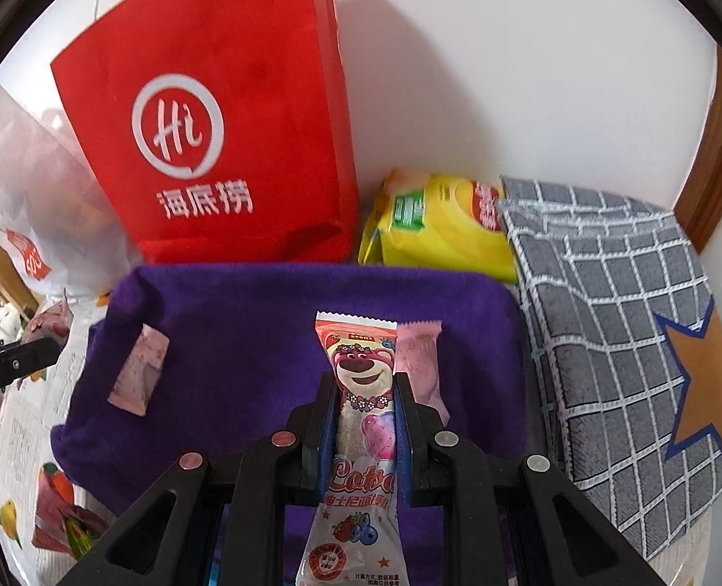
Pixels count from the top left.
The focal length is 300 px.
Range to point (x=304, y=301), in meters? 0.236 meters
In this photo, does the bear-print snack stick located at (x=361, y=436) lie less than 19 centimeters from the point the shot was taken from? yes
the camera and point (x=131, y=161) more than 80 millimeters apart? yes
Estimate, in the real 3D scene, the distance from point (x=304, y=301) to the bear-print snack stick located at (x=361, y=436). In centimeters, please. 15.9 centimeters
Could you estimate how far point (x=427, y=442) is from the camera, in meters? 0.072 meters
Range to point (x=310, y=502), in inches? 2.4 inches
